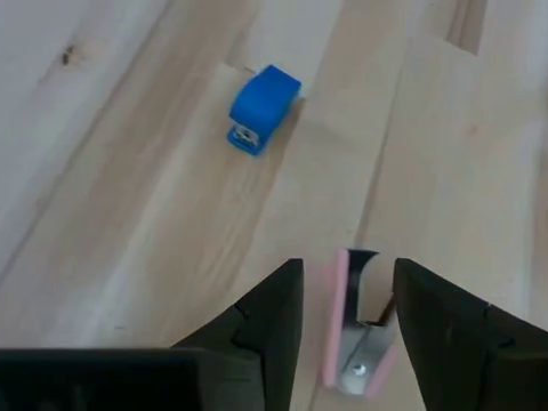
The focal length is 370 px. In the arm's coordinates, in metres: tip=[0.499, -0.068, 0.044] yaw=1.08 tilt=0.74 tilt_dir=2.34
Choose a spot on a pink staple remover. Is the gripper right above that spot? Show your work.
Pink staple remover: pixel (359, 344)
Going straight down, the gripper lands at: (310, 294)
Offset right in the picture ≈ 0.016 m
Offset up in the picture ≈ -0.020 m
Picture right, in the arm's axes = (cos(yaw), sin(yaw)) = (cos(1.08), sin(1.08)) = (0.471, 0.882)
Picture up, in the arm's axes = (-sin(yaw), cos(yaw)) = (-0.882, 0.471)
Move = offset right * picture right + offset up * picture up = 0.016 * (0.471, 0.882) + (-0.020) * (-0.882, 0.471) = (0.025, 0.005) m
New position = tip + move = (0.499, -0.068) + (0.025, 0.005) = (0.524, -0.063) m
Distance to move = sqrt(0.025^2 + 0.005^2) = 0.025 m
Lined up (within 0.02 m)? 0.025 >= 0.02, so no
